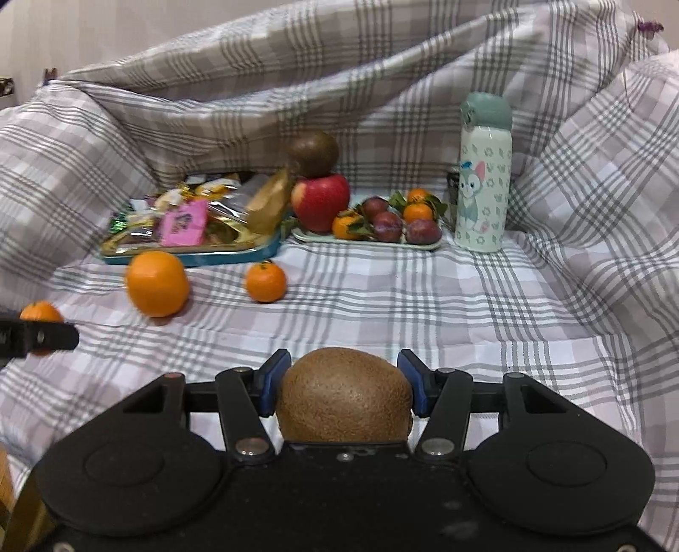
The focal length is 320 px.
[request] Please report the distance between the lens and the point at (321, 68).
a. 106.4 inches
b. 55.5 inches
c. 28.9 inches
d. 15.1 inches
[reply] d.
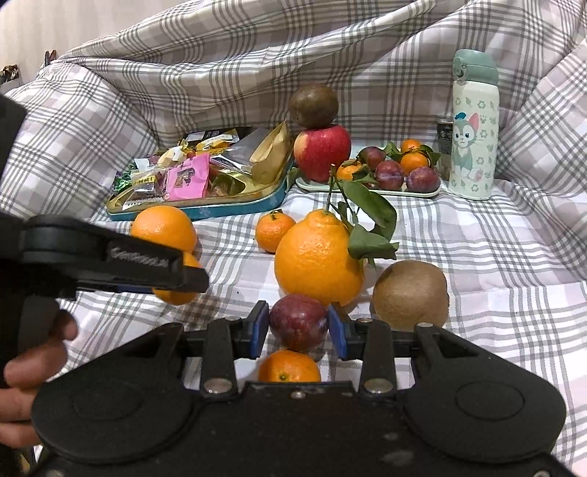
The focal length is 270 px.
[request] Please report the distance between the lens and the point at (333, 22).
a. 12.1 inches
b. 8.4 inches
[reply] a.
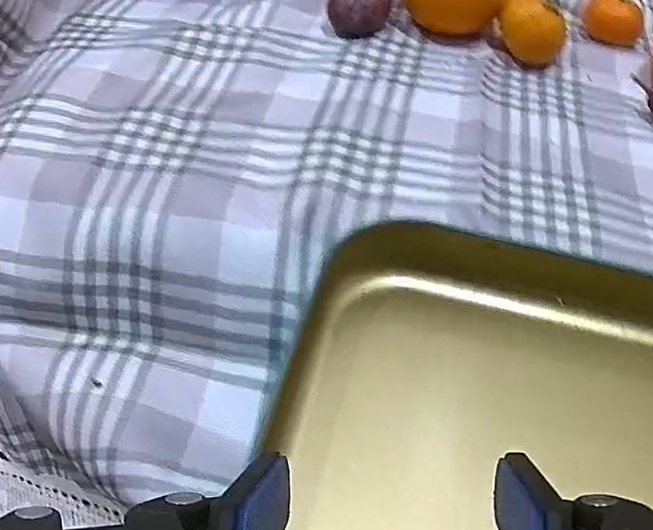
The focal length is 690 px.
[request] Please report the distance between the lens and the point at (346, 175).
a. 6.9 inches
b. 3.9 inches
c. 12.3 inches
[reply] c.
